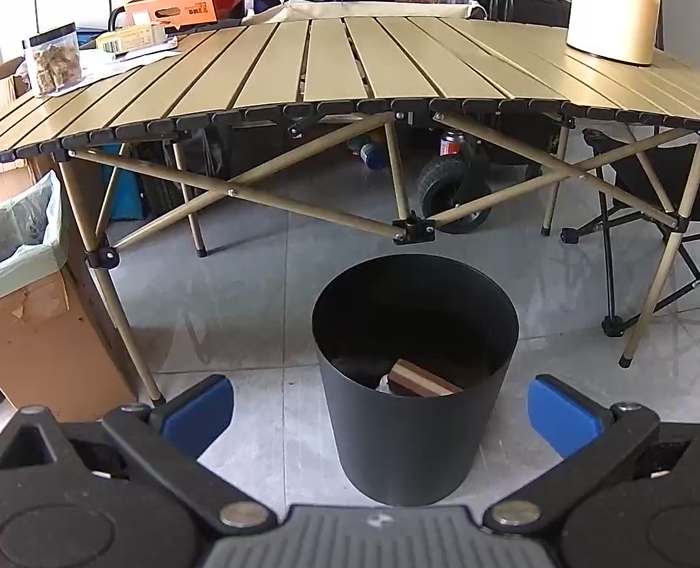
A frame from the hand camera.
> Please report the distance between the lens and the wooden block.
approx. 22.9 inches
> From where this photo was taken, how far away is the point at x=216, y=50?
approx. 22.9 inches
> Depth estimate for the table at x=373, y=74, please.
approx. 16.6 inches
> Can you tell if the point at x=262, y=306 is more than 70 inches away from the camera? Yes or no?
no
